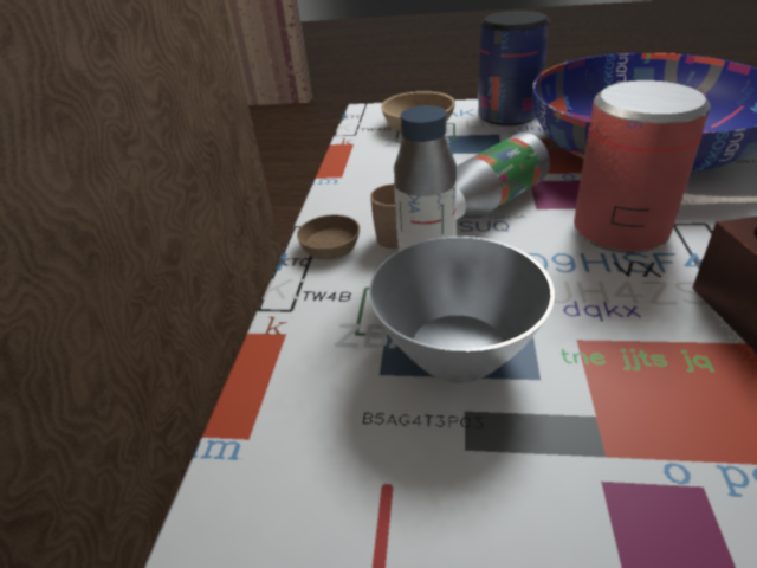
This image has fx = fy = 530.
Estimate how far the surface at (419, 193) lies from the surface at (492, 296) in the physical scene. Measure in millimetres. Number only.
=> 85
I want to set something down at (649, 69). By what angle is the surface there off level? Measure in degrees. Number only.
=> 78
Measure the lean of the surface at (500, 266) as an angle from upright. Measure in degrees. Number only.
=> 23
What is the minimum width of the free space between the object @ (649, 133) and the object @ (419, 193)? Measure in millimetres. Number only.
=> 104
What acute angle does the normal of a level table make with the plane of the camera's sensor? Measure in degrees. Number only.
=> 38
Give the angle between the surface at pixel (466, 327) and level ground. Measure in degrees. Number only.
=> 0
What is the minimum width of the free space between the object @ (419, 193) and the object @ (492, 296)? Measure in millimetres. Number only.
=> 25
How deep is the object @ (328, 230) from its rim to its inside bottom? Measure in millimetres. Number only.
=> 11
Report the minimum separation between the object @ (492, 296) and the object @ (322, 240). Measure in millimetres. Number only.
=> 90
